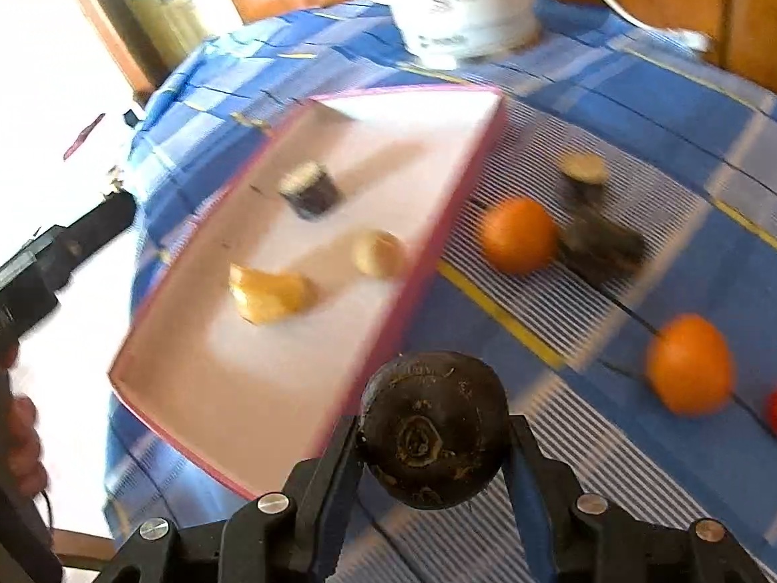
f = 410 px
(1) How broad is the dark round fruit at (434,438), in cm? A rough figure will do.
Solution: 4 centimetres.
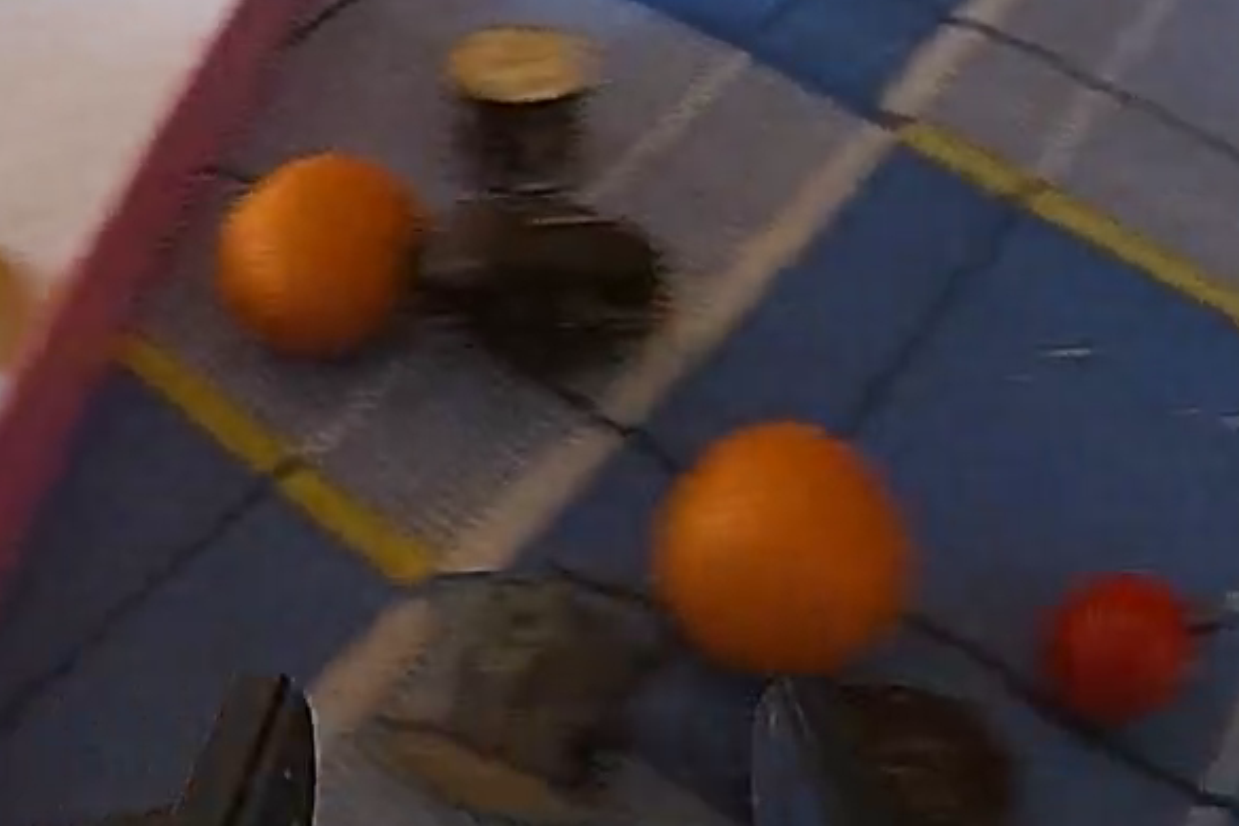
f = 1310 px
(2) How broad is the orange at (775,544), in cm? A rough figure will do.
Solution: 4 centimetres.
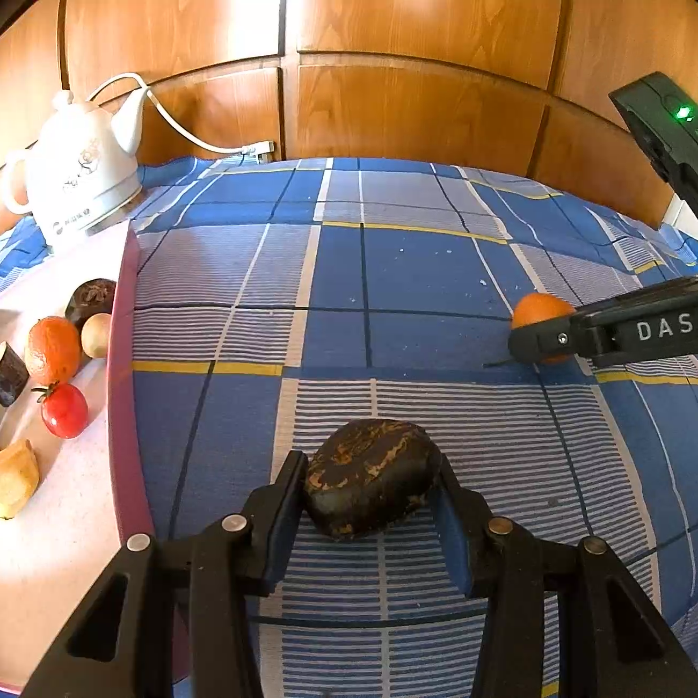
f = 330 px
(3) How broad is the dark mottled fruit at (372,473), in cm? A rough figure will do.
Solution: 4 centimetres.
